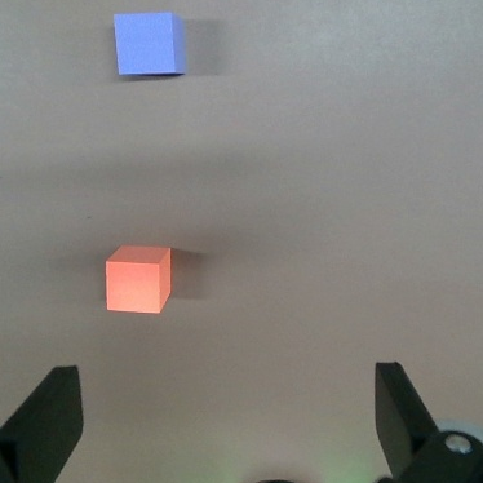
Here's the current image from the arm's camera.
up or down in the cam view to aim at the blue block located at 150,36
Up
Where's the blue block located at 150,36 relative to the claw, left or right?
Left
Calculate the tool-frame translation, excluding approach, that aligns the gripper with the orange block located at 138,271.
124 mm to the left, then 79 mm down
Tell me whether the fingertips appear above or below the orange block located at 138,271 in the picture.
Below
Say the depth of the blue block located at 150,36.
509 mm
